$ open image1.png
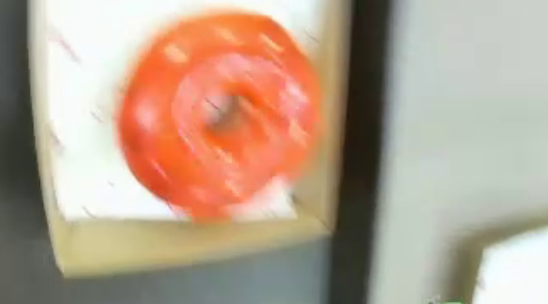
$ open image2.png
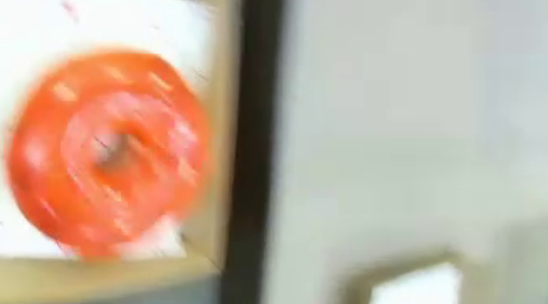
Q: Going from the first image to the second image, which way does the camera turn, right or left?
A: right
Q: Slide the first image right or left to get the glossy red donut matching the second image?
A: left
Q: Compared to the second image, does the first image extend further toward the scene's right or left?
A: left
